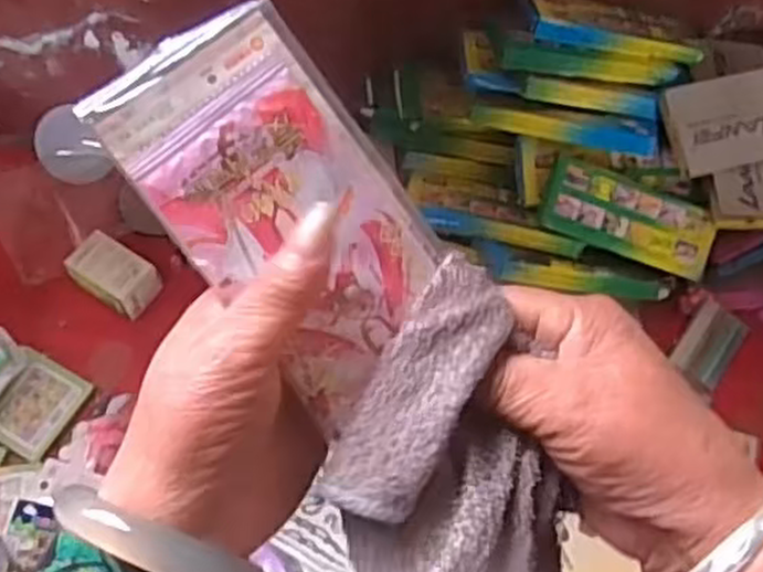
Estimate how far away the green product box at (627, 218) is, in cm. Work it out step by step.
Opposite edges: (545, 188), (712, 248)
Physical size ≈ 17.6 cm
Size in pixels = √((712 − 545)² + (248 − 188)²) = 177 px
Focal length ≈ 860 px
Depth = focal length × physical size / size in pixels = 860 × 17.6 / 177 = 85.5 cm
